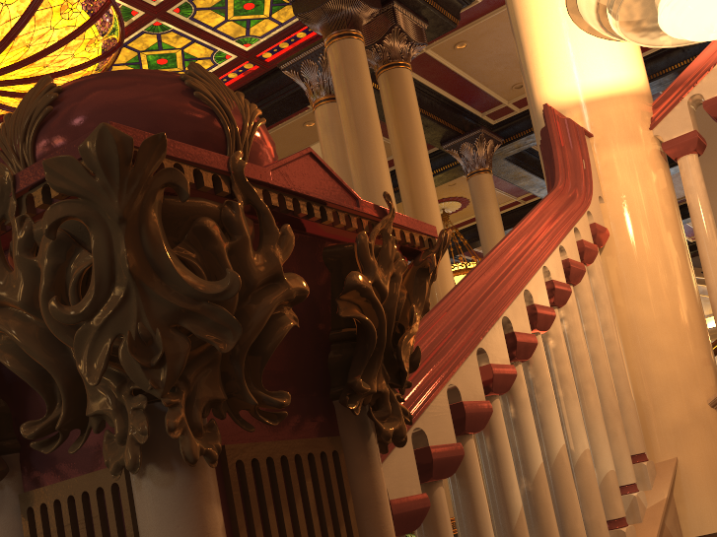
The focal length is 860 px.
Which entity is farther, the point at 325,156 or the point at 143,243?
the point at 325,156

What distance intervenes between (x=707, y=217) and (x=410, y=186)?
20.4 feet

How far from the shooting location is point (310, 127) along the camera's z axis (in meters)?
11.7

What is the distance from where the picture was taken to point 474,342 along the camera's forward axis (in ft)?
4.75

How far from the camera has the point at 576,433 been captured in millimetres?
1799

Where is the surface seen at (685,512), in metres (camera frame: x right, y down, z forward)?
(0.86, 0.63, 2.11)

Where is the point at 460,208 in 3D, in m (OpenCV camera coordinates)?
(1.86, -1.08, 15.96)

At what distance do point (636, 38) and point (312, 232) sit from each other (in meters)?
1.15

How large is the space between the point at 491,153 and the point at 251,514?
1175cm

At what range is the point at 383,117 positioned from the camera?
36.6 ft

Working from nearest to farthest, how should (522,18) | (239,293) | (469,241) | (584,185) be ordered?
(239,293)
(584,185)
(522,18)
(469,241)

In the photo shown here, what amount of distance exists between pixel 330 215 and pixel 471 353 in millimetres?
651

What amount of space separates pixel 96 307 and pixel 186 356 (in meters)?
0.08

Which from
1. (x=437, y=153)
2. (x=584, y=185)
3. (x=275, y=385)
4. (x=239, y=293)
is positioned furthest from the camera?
(x=437, y=153)

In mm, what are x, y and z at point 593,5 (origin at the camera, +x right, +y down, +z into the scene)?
(441, -495, 1688)

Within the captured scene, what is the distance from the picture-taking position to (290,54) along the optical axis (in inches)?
389

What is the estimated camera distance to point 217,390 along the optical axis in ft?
2.40

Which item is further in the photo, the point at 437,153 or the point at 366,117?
the point at 437,153

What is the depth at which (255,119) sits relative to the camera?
953mm

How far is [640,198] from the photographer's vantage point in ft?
7.67

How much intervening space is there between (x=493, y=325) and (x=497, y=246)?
0.93 ft

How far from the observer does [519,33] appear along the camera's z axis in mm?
2637
